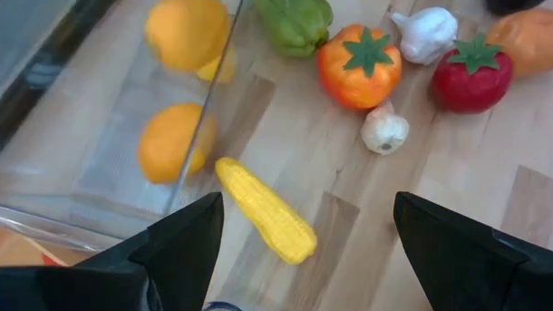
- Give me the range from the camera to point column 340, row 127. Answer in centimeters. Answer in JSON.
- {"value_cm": 31.3}
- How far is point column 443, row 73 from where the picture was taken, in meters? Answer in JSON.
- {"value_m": 0.277}
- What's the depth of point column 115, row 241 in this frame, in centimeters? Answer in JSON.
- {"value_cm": 19.2}
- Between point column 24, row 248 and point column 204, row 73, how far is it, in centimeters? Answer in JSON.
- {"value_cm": 23.9}
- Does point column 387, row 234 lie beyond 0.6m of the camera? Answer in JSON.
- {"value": false}
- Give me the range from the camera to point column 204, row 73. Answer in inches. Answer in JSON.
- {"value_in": 10.6}
